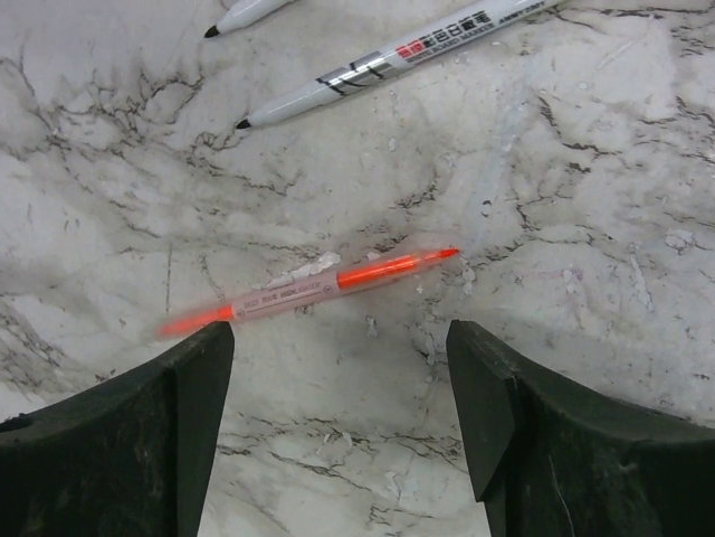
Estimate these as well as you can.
Report the depth value at the point at [123, 33]. In mm, please. Tell me briefly.
Depth: 199 mm.

is the translucent orange-red pen @ [310, 285] further away than 100 mm from cam
(yes/no)
Yes

Where along the depth axis is the point at [584, 111], counting from the camera (mm)? Tell me briefly.
Roughly 153 mm.

Say how much deeper the point at [151, 276] sits than the point at [509, 91]. In mm, please. Answer in a sentence.
It's 60 mm deeper.

Is the point at [19, 347] nearer to the camera than the point at [561, 87], or the other way round? Tell me briefly.
The point at [561, 87].

What's the depth of the point at [141, 228] in this frame (mm)? Tell me briefly.
Somewhere near 215 mm.

